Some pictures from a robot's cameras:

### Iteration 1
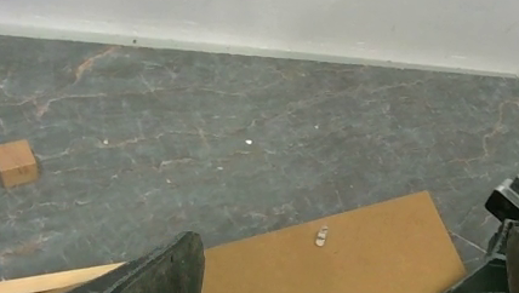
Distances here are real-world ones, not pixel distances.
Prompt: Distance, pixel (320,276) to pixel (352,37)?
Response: 41.3 cm

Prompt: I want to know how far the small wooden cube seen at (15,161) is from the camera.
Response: 53.5 cm


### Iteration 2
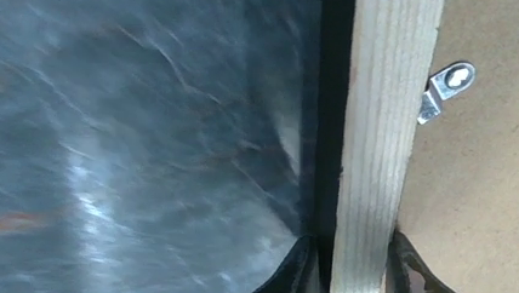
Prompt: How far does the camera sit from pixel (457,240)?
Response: 16.0 cm

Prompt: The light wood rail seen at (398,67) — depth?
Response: 10.1 cm

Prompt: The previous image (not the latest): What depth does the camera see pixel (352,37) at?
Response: 78.2 cm

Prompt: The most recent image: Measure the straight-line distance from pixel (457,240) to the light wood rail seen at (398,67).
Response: 8.3 cm

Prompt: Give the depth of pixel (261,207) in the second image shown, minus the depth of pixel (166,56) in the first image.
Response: -56.5 cm

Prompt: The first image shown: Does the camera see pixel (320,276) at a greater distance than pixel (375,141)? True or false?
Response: False

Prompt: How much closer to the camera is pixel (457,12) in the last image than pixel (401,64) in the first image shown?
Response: 71.2 cm

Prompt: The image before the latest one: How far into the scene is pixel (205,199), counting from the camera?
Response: 58.7 cm

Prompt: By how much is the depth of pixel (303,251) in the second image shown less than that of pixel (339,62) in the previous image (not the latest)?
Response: 65.9 cm

